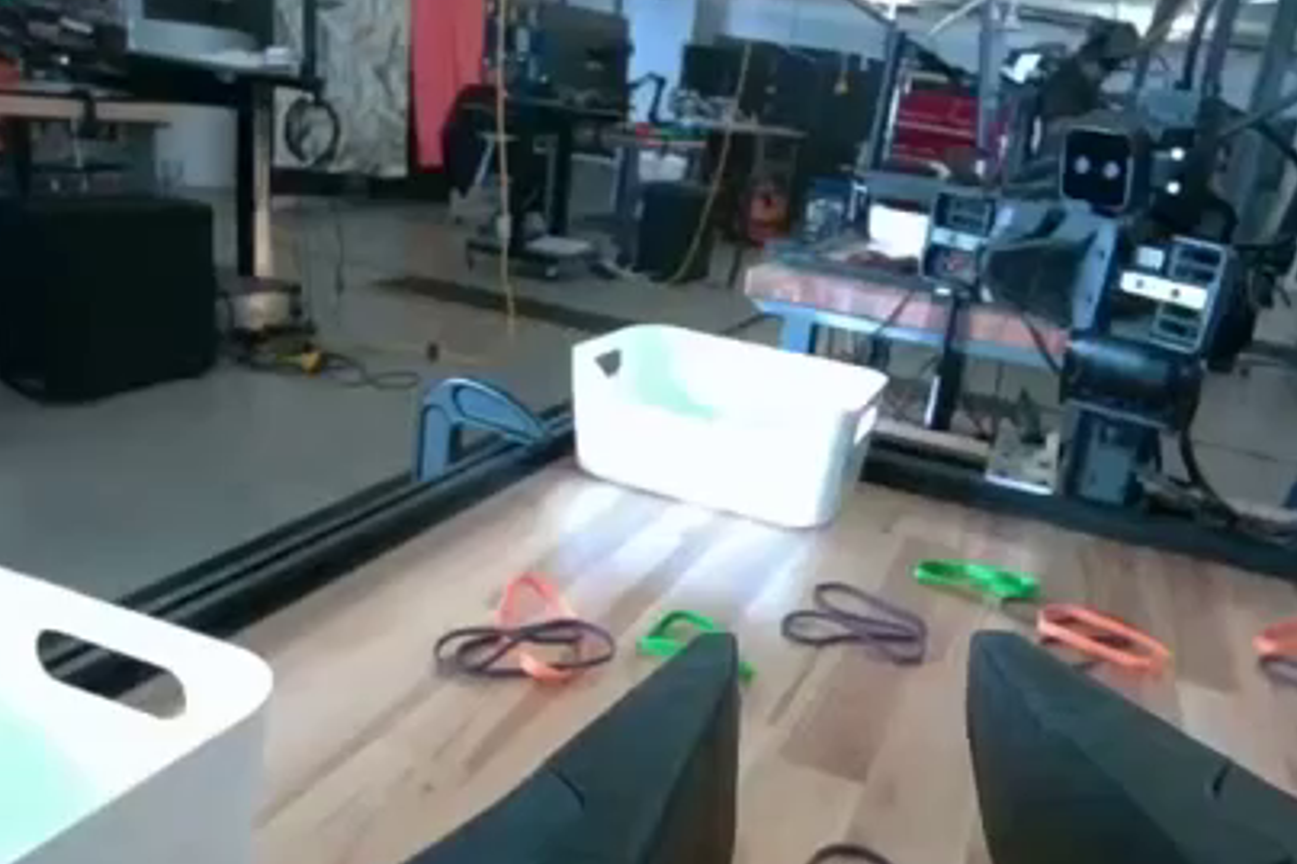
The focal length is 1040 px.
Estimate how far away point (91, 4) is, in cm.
354.4
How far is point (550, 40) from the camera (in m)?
4.539
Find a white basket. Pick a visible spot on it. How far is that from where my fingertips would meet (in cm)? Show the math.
Where the fingertips would meet: pixel (867, 686), depth: about 11.0 cm
White basket: pixel (723, 425), depth: about 65.1 cm
Forward = object depth - fingertip depth = 65.1 - 11.0 = 54.1 cm
Right of the fingertips: about -3.9 cm
Down from the fingertips: about -6.8 cm
Straight-line distance = sqrt(forward^2 + right^2 + down^2) = sqrt(54.1^2 + (-3.9)^2 + (-6.8)^2) = 54.7 cm
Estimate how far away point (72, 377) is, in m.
3.096
